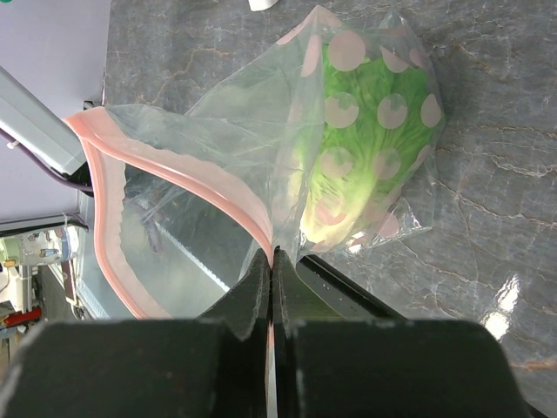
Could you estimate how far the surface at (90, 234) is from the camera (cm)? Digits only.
83.6
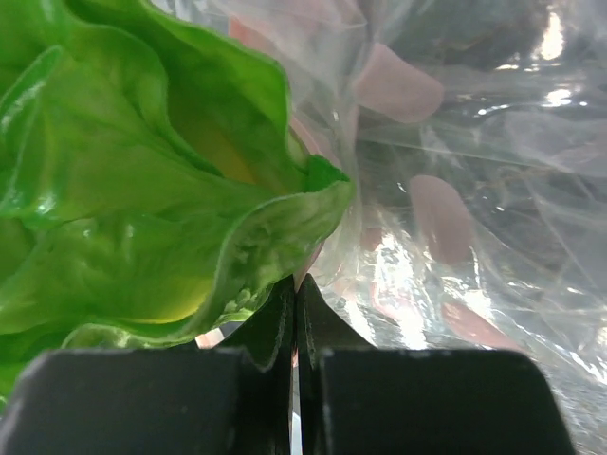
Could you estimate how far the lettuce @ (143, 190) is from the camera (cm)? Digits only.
12.7
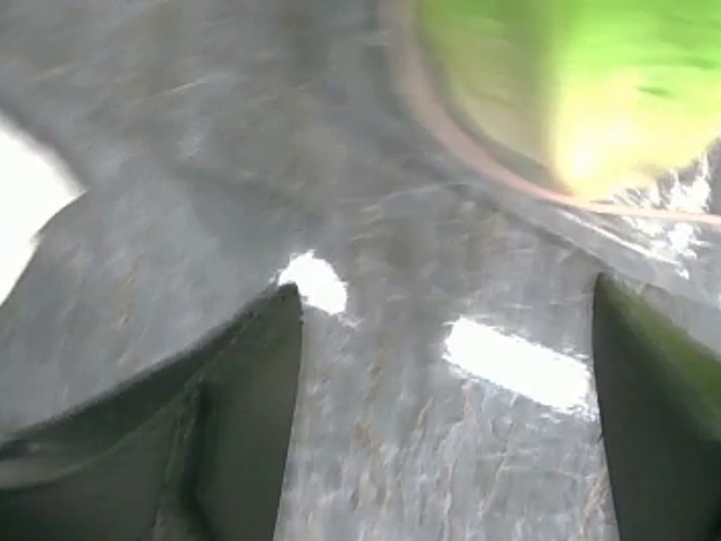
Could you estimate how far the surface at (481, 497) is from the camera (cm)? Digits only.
30.0
